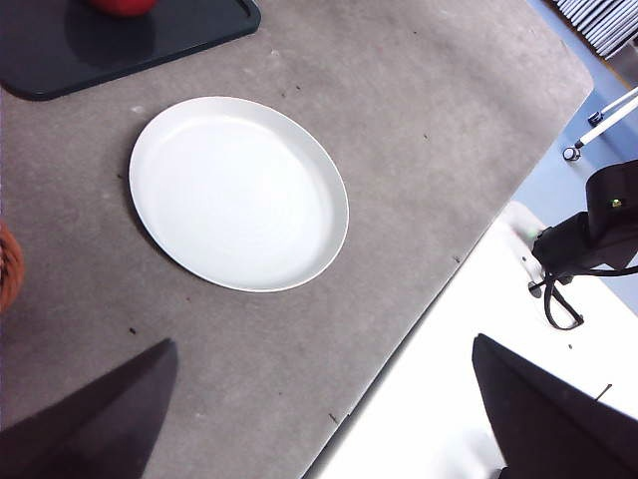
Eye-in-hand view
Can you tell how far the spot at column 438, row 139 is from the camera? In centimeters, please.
56.1 cm
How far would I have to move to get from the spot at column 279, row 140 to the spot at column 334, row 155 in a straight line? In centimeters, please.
6.4 cm
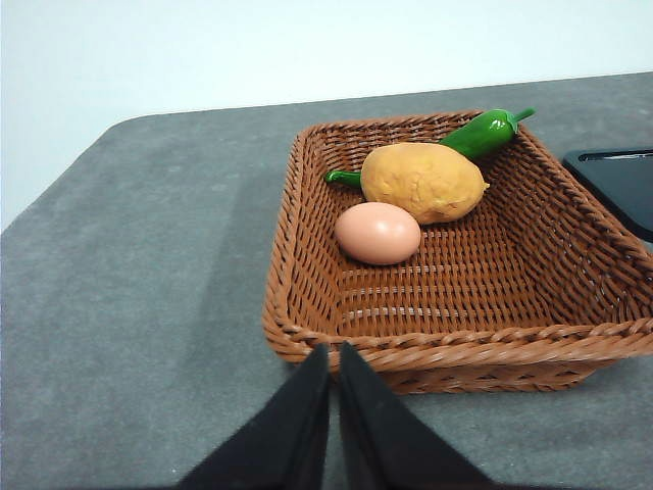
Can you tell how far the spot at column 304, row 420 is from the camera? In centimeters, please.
8.4 cm
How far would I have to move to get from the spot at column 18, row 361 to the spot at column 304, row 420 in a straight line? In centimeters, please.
28.2 cm
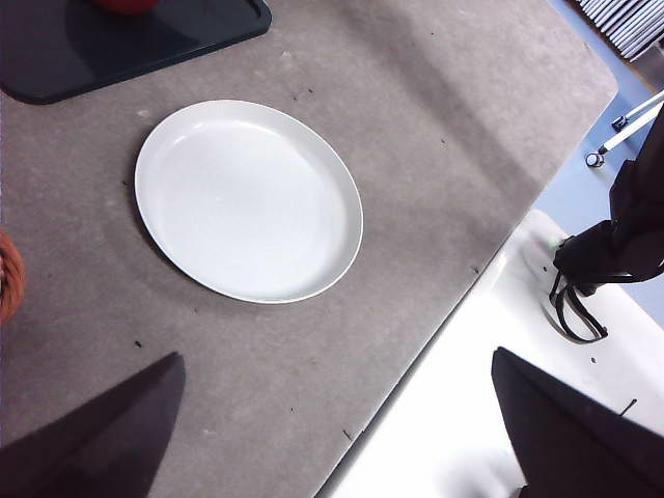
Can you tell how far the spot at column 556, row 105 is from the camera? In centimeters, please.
71.5 cm
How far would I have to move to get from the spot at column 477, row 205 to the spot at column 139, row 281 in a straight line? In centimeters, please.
36.4 cm
